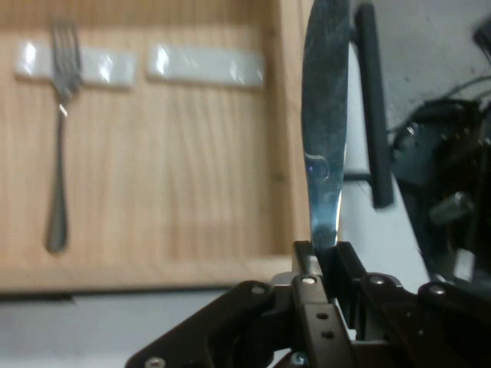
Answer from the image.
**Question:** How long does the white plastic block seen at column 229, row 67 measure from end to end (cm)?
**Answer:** around 11.2 cm

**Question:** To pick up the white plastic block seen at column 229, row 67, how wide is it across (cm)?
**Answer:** around 3.5 cm

